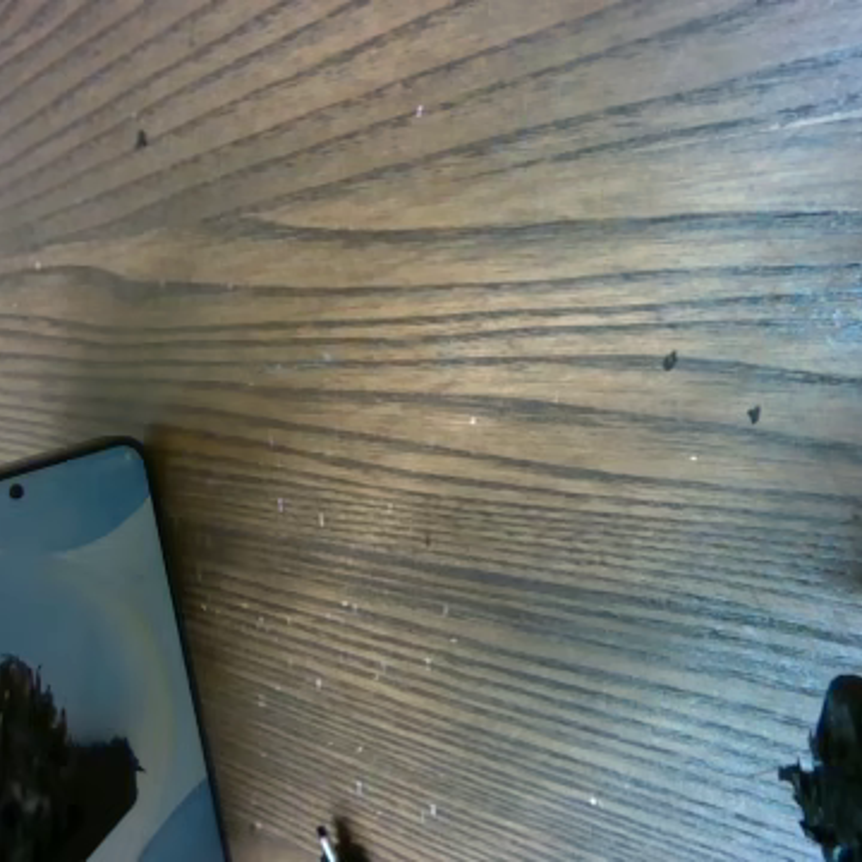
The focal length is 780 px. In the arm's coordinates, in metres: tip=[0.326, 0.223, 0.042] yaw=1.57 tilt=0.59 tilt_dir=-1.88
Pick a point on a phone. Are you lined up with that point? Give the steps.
Phone: at (1, 563)
Where the gripper would land: (603, 564)
Gap right in the image ≈ -0.122 m
Gap up in the image ≈ -0.015 m
Image right, in the arm's axes = (cos(yaw), sin(yaw)) = (cos(1.57), sin(1.57)) = (0.001, 1.000)
Image up, in the arm's axes = (-sin(yaw), cos(yaw)) = (-1.000, 0.001)
Move = gap right · image right + gap up · image up = -0.122 · (0.001, 1.000) + (-0.015) · (-1.000, 0.001) = (0.015, -0.122) m
New position = tip + move = (0.326, 0.223) + (0.015, -0.122) = (0.341, 0.101) m
Distance to move = √(0.015² + (-0.122)²) = 0.123 m
Lined up (within 0.02 m)? 0.123 ≥ 0.02, so no
